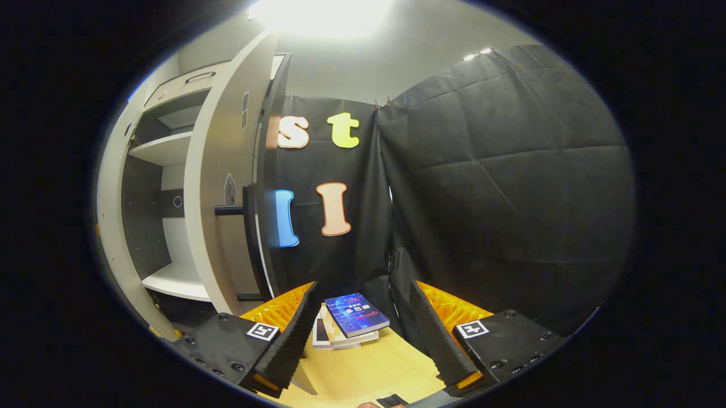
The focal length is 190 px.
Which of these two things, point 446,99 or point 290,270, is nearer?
point 446,99

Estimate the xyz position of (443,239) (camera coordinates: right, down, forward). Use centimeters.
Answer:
(33.2, 15.4, 71.4)

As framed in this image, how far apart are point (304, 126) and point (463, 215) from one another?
3.032ft

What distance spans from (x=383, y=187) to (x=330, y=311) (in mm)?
779

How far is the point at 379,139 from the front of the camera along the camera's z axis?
107.6 cm

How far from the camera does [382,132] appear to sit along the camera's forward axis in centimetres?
104.0

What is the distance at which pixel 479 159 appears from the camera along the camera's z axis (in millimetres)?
524

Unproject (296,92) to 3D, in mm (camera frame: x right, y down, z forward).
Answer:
(-434, -832, 870)

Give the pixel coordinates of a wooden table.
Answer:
(363, 372)

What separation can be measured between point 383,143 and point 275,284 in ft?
3.30

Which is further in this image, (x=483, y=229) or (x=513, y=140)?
(x=483, y=229)

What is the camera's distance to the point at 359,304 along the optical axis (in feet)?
2.08

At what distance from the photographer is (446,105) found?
1.997 ft

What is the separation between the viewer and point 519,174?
0.40 meters

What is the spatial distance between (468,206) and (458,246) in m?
0.19

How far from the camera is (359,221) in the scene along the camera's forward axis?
1.05 metres

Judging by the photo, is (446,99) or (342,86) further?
(342,86)

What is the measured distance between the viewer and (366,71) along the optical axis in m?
1.04
